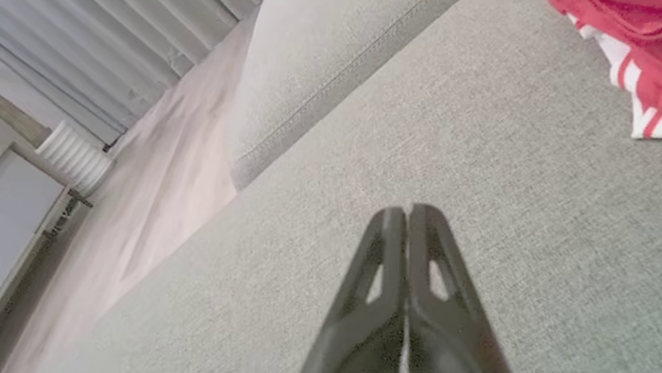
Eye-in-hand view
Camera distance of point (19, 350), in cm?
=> The camera is 239.6 cm from point (19, 350).
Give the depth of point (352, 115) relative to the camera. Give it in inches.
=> Around 15.9 in.
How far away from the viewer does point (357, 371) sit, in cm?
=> That's 7.2 cm.
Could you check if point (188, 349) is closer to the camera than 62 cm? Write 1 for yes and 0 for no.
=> 1
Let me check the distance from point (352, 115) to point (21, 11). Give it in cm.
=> ~412.5 cm
